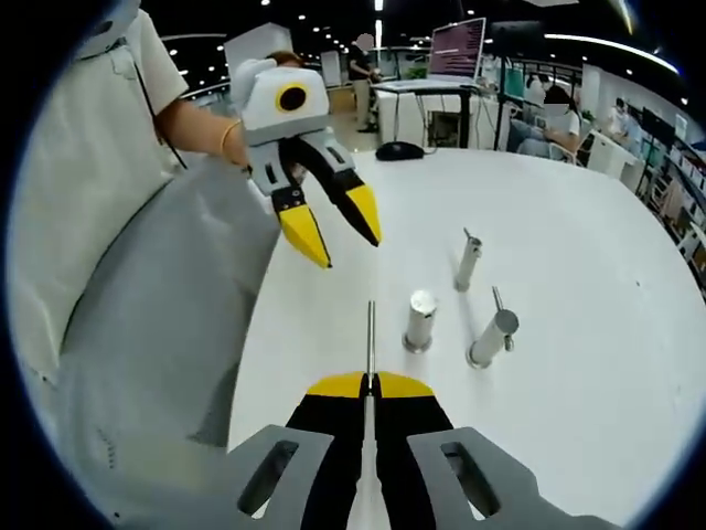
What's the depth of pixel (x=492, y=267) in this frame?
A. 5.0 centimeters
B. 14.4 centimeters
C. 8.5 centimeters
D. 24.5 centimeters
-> D
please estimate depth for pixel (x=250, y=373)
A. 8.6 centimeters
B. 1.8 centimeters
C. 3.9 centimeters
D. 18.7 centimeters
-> D
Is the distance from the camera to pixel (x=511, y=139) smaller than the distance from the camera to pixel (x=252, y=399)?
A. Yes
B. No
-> B
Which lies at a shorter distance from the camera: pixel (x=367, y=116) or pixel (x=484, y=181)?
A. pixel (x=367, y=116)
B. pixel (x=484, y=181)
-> B
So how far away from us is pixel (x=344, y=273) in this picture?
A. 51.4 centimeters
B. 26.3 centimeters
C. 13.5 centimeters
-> B
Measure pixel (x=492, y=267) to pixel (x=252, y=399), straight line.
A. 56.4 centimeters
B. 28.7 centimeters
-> B
